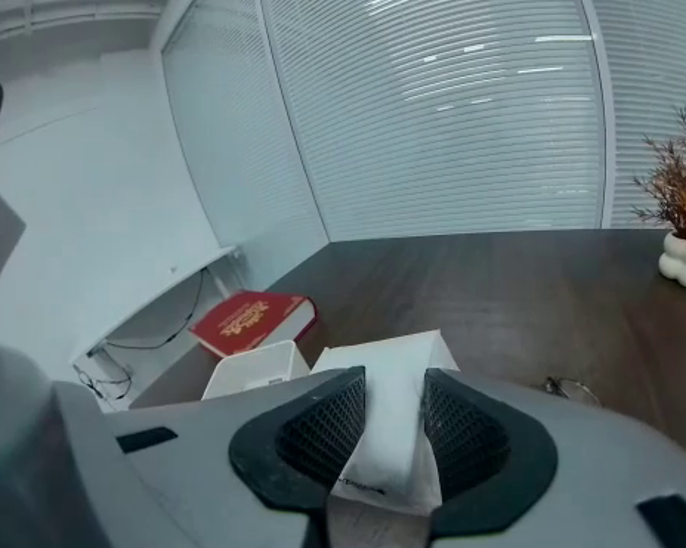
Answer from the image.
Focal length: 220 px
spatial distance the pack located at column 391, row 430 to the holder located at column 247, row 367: 27.6 cm
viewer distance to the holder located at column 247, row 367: 31.5 cm
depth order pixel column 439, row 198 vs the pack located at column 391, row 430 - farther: pixel column 439, row 198
